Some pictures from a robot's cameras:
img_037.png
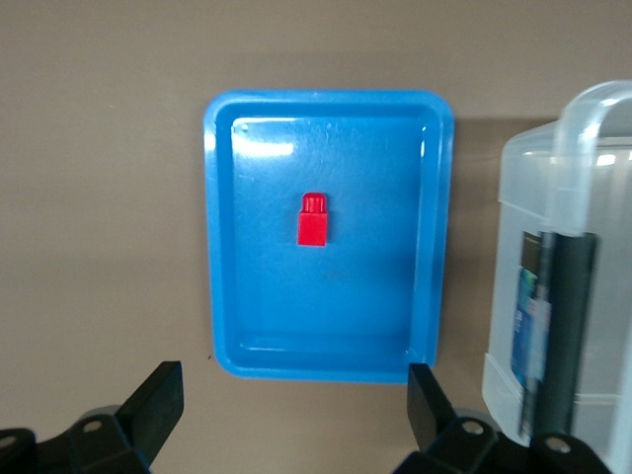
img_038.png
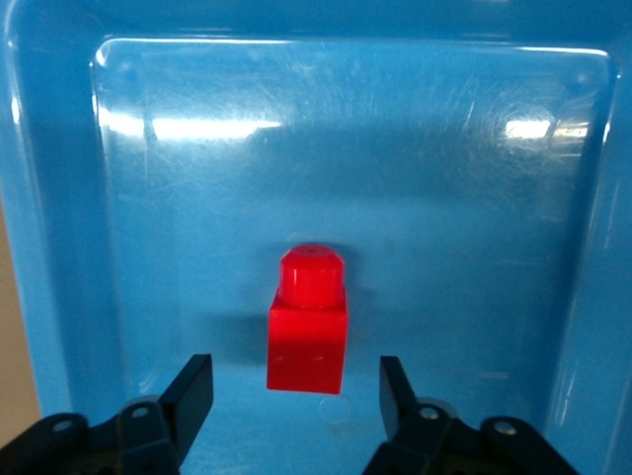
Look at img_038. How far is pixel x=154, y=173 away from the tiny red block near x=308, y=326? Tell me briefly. About 0.094 metres, straight-line.
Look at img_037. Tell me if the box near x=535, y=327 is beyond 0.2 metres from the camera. Yes
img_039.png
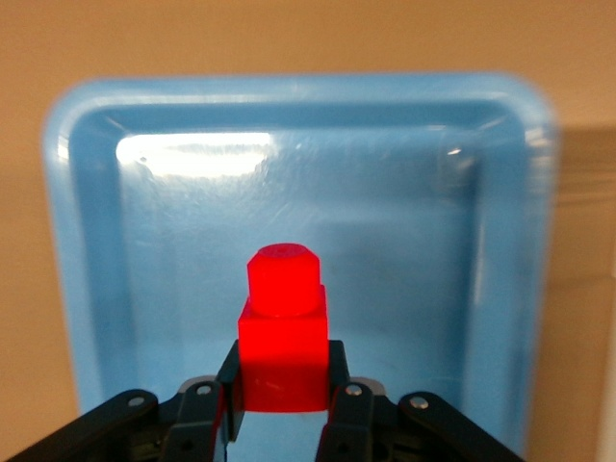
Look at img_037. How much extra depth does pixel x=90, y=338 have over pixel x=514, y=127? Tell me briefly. 0.075 metres, approximately.
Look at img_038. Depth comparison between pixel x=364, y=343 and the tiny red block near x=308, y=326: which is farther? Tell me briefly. Pixel x=364, y=343 is the farther one.
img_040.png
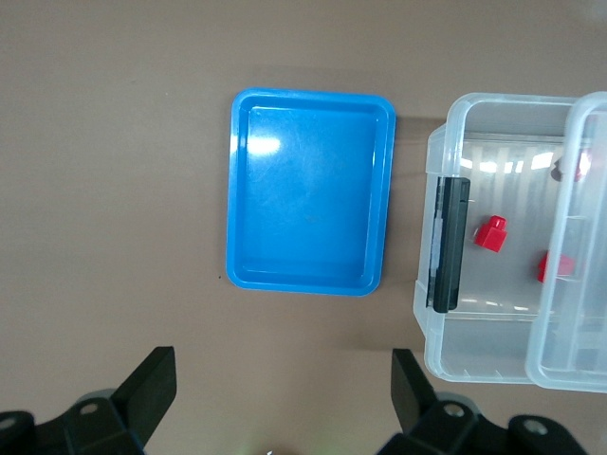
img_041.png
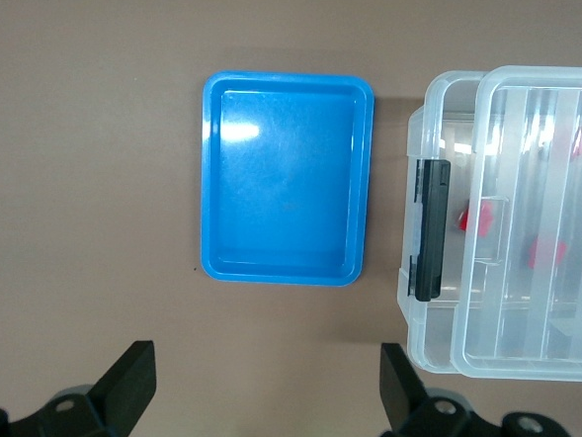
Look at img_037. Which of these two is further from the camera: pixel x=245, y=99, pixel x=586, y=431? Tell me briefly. My answer is pixel x=586, y=431.
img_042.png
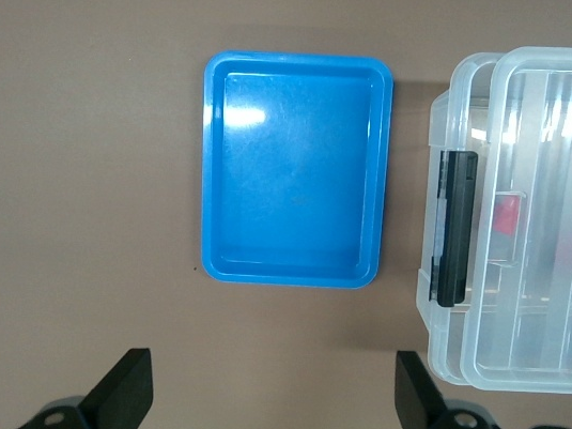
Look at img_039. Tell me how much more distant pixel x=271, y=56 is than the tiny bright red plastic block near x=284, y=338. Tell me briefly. Pixel x=271, y=56 is farther by 0.085 metres.
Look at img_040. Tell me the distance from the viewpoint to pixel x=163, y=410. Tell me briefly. The depth is 0.138 metres.
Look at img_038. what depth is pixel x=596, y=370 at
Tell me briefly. Estimated at 0.173 metres.
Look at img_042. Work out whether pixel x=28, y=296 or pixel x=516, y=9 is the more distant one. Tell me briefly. pixel x=28, y=296
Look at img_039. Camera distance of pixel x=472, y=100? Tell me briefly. 0.189 metres from the camera.
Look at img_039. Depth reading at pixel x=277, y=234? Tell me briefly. 0.232 metres or so.
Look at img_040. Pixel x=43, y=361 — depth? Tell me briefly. Its depth is about 0.687 metres.
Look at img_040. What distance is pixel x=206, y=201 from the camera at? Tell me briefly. I'd say 0.638 metres.
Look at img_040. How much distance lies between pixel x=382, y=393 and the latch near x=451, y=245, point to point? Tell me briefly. Best guess: 0.372 metres.
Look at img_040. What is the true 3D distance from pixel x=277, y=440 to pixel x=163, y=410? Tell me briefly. Just about 0.668 metres.
